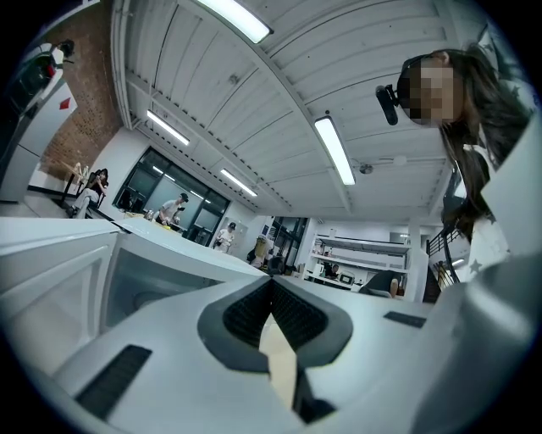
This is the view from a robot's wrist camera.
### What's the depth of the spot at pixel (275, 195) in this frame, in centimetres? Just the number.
367.9

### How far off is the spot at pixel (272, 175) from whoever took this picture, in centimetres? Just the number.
301.0

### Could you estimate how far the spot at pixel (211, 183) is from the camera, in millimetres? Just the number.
3857

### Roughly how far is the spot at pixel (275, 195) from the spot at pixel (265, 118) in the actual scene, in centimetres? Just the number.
220.2

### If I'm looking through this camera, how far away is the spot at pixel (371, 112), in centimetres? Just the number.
108.8

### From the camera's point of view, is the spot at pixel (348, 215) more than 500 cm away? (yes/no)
No.

